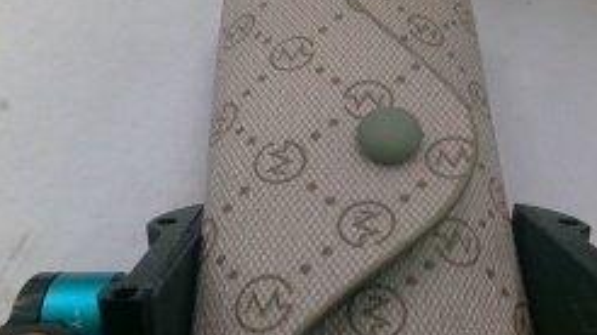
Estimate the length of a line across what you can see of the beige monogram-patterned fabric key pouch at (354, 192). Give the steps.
True size ≈ 5.0 cm
Endpoints: (207, 189), (503, 196)
Size in the image = √((503 - 207)² + (196 - 189)²) = 296 px
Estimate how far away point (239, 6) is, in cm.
10.4
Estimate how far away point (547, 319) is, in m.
0.08
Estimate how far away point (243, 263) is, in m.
0.08
